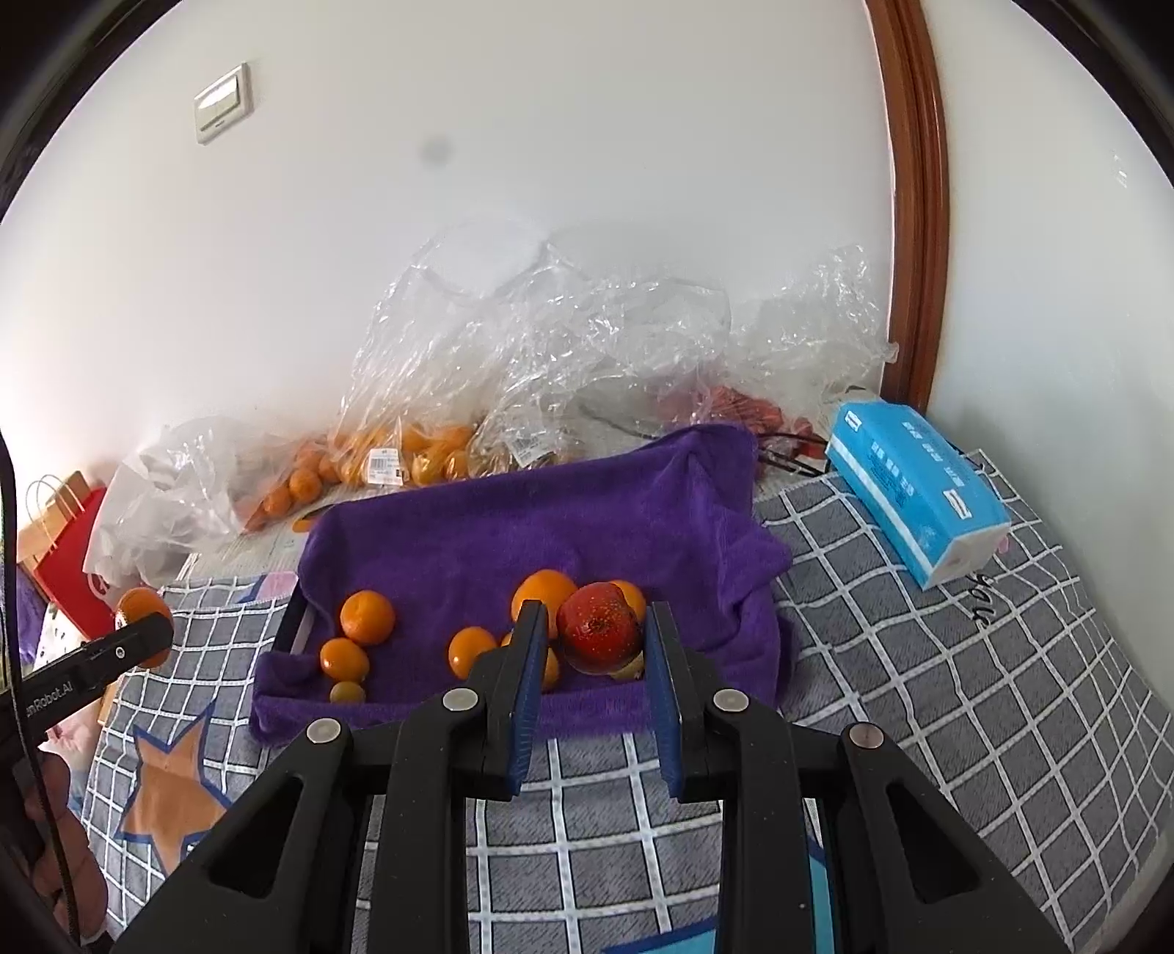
Which has fewer pixel columns between it and the image's left edge: the blue tissue pack at (939, 514) or the small red fruit at (596, 621)?
Answer:
the small red fruit
Suppose I flip the picture like a mirror. Where does the blue tissue pack at (939, 514) land relative to the small red fruit at (596, 621): right or left?
Answer:
left
